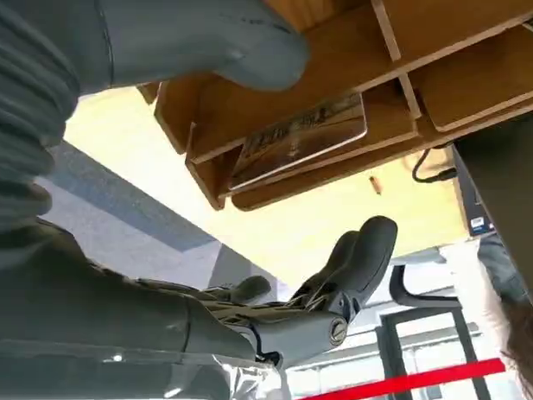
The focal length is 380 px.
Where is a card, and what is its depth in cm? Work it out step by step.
Pixel: (301, 137)
Endpoints: (232, 169), (364, 110)
Apparent size = sqrt((364 - 232)^2 + (169 - 110)^2) = 145 px
True size: about 5.7 cm
Depth = focal length * true size / apparent size = 380 * 5.7 / 145 = 14.9 cm
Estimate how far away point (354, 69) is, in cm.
16.2
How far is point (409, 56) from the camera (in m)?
0.15
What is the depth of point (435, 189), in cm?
46.1
